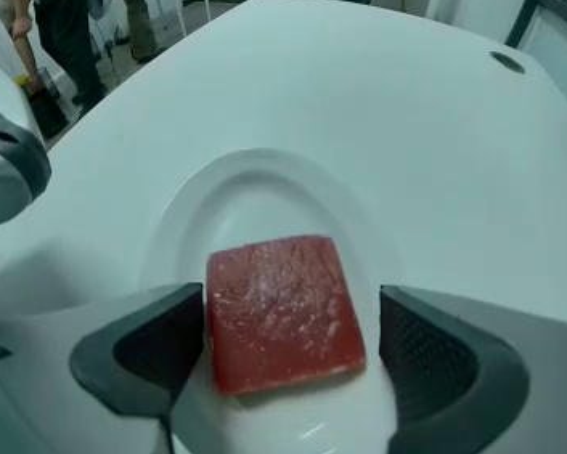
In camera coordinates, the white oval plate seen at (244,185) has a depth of 152 mm.
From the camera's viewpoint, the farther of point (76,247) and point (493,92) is point (493,92).
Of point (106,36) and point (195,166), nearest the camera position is point (195,166).
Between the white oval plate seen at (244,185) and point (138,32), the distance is 2418 mm.
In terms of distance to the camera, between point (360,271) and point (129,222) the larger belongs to point (129,222).
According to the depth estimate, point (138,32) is 1481 mm from the camera.
